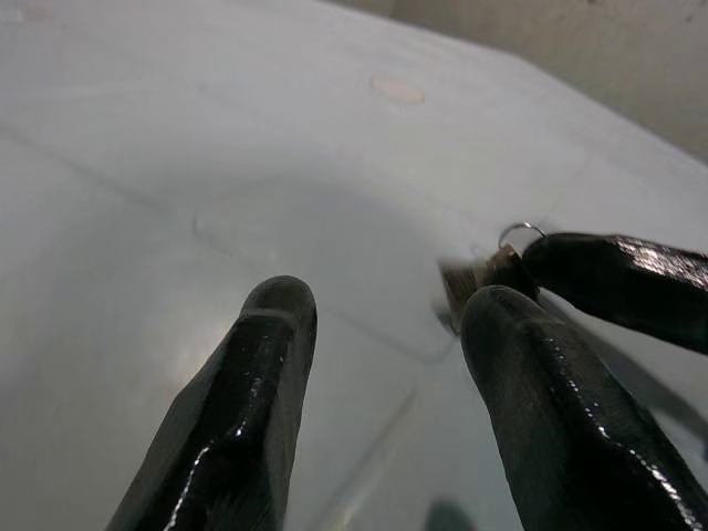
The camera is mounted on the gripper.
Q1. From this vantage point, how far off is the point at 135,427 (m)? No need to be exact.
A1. 0.10 m

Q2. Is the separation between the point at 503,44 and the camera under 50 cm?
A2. no

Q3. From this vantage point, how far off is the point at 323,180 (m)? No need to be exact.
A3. 0.22 m

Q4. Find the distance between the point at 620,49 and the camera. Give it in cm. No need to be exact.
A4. 86 cm

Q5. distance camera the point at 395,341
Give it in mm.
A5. 149 mm

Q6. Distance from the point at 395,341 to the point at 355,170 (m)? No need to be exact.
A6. 0.12 m

